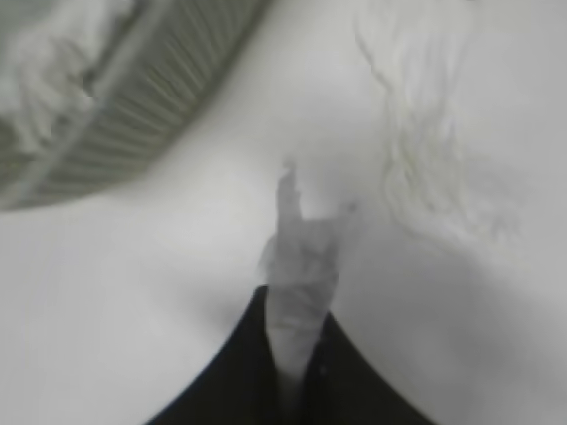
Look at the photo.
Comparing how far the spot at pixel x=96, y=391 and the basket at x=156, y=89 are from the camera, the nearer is the basket at x=156, y=89.
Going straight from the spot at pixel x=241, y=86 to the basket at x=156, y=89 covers 0.068 m.
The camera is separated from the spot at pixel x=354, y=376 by 0.081 m.
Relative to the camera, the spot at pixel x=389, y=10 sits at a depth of 0.225 m.
